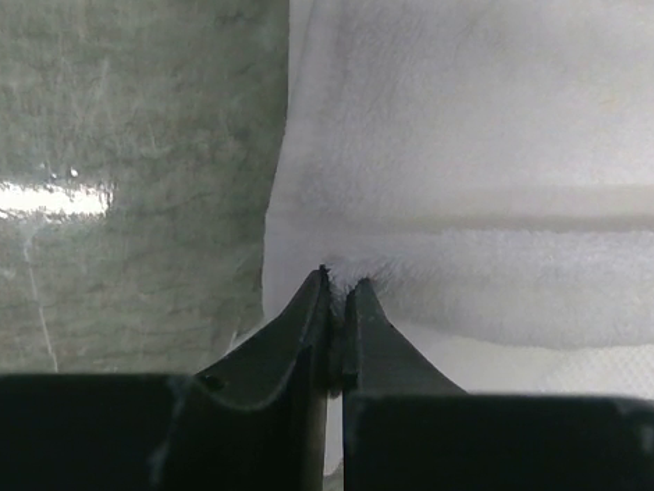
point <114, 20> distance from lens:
15.1 cm.
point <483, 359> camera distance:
21.3 cm.
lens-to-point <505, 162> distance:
18.9 cm.
